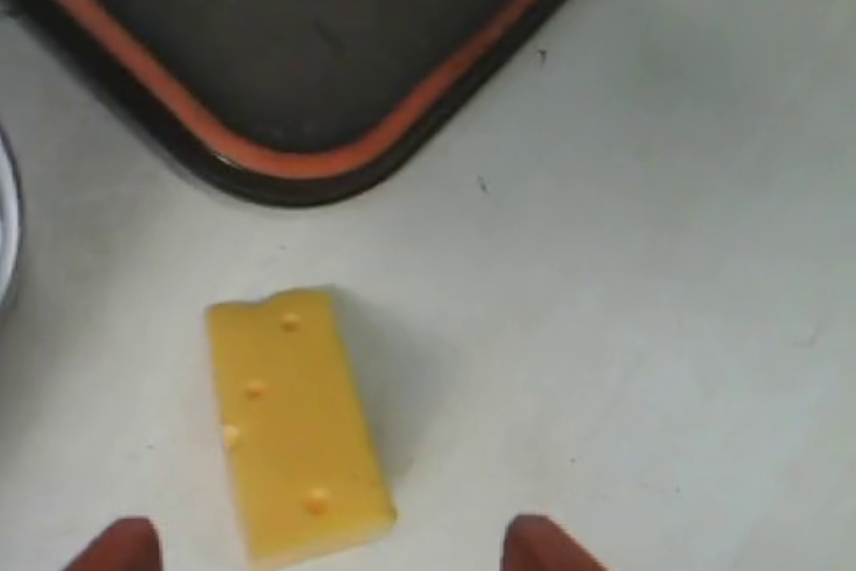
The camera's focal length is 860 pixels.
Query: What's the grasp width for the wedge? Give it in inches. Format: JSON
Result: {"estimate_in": 1.3}
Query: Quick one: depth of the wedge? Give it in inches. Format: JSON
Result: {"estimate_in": 7.6}
